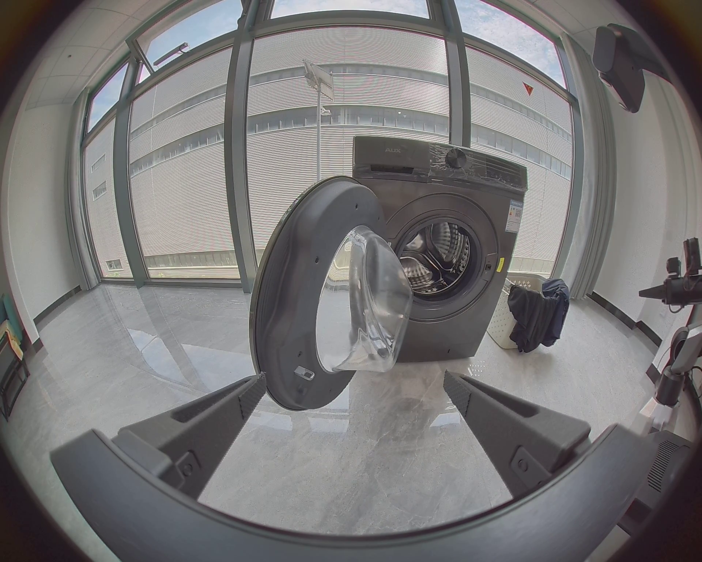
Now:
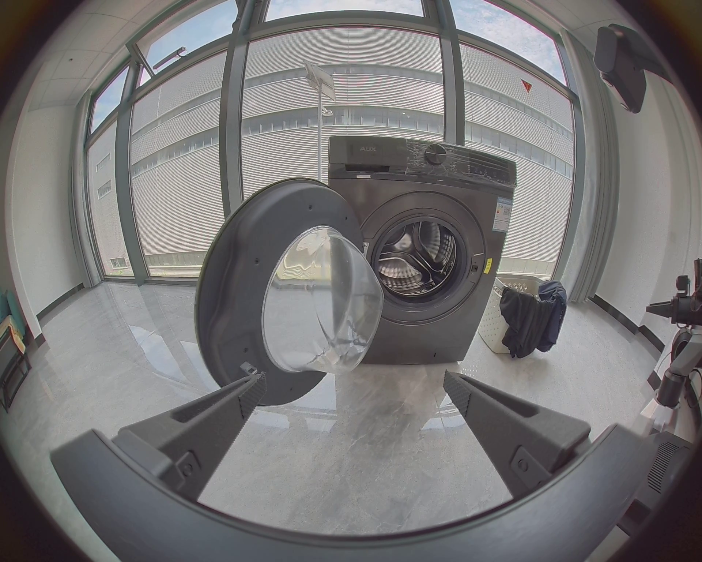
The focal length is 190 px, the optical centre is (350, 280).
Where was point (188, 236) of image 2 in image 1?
[186, 238]
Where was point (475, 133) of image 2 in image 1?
[479, 135]
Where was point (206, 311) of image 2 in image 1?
[263, 315]
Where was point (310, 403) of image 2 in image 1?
[331, 404]
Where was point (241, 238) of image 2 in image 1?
[302, 235]
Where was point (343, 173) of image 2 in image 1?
[369, 174]
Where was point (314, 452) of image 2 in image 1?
[340, 453]
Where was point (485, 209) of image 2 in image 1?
[499, 211]
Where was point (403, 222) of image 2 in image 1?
[424, 223]
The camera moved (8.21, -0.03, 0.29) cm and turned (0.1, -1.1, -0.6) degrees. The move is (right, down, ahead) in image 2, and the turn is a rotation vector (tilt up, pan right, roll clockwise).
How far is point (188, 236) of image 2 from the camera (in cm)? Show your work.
In image 1: (186, 238)
Lens distortion: too large to triangulate
Depth ≈ 136.4 cm
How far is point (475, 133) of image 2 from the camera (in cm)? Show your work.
In image 1: (479, 135)
Lens distortion: too large to triangulate
Depth ≈ 95.8 cm
